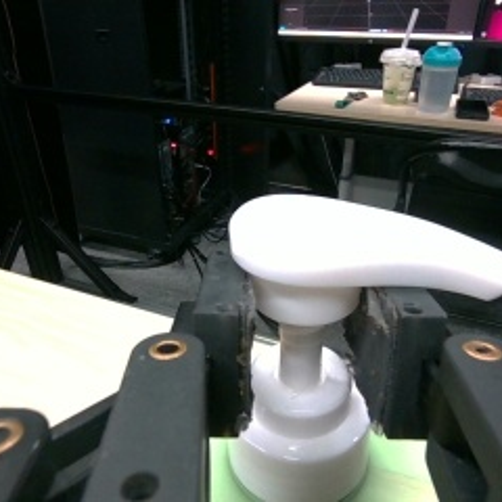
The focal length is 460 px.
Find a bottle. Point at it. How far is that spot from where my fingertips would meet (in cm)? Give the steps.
Where the fingertips would meet: at (296, 277), depth ≈ 11.2 cm
Bottle: at (442, 59), depth ≈ 105.5 cm
Forward = object depth - fingertip depth = 105.5 - 11.2 = 94.3 cm
Right of the fingertips ≈ 41.5 cm
Down from the fingertips ≈ -45.2 cm
Distance = √(forward² + right² + down²) = √(94.3² + 41.5² + (-45.2)²) = 112.5 cm
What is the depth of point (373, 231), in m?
0.09
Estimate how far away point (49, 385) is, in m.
0.51
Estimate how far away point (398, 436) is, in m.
0.08
